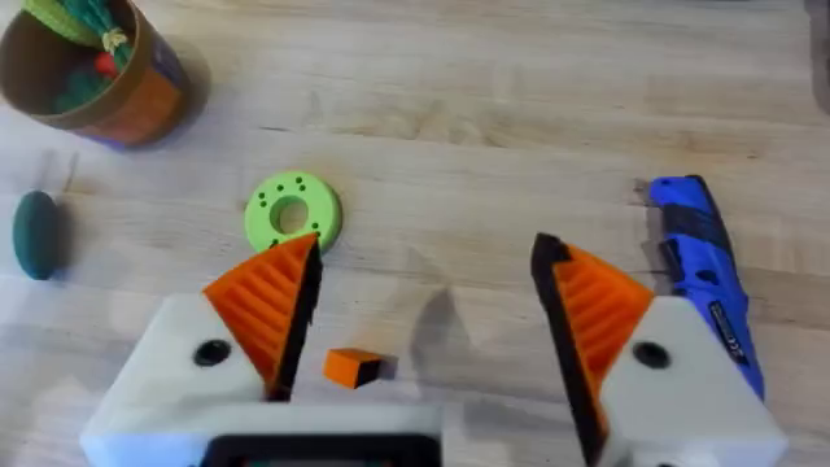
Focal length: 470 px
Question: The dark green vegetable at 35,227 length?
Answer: 87 mm

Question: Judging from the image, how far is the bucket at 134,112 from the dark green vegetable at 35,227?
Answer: 154 mm

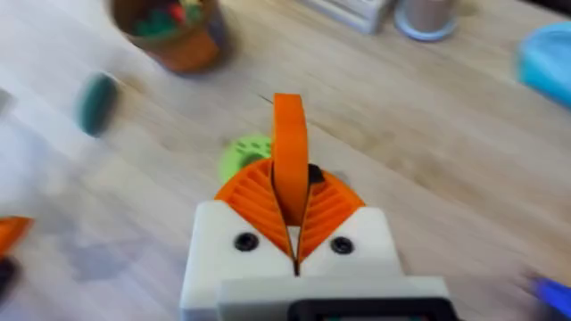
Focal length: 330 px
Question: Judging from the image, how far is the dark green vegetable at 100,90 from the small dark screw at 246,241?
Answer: 434 mm

